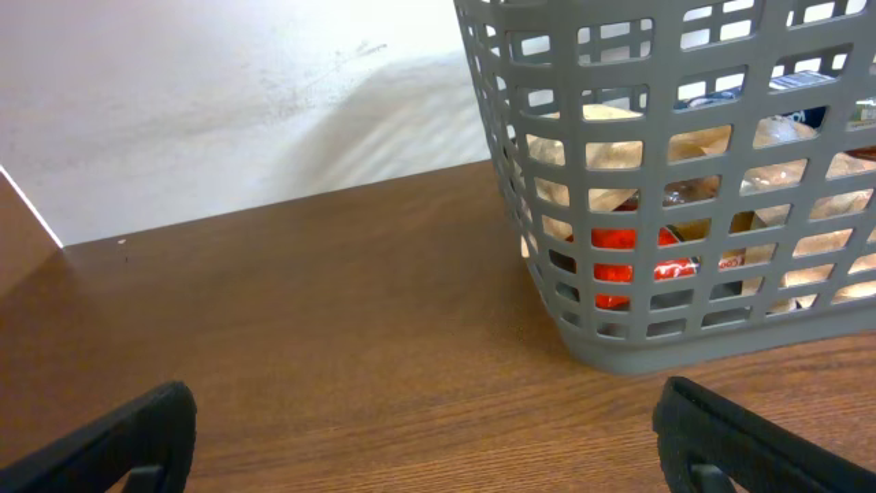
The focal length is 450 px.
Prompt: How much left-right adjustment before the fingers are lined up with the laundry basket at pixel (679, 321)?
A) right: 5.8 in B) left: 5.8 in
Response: A) right: 5.8 in

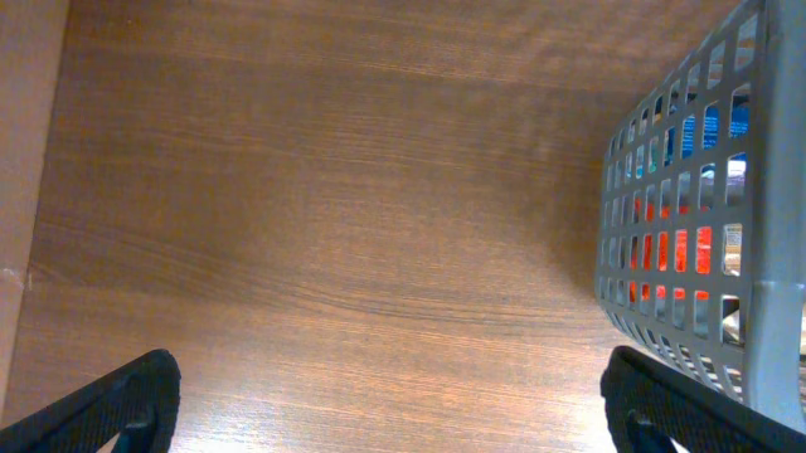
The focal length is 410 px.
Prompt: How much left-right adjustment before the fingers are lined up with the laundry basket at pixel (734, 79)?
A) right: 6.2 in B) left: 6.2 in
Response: A) right: 6.2 in

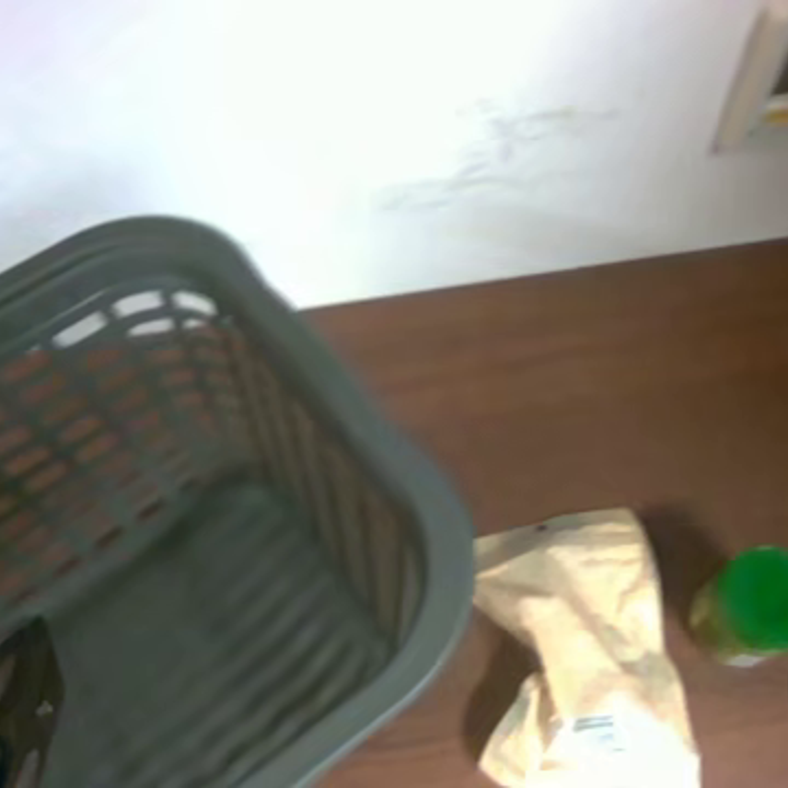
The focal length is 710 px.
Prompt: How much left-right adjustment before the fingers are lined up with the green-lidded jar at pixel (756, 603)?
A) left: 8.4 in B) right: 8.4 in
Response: B) right: 8.4 in

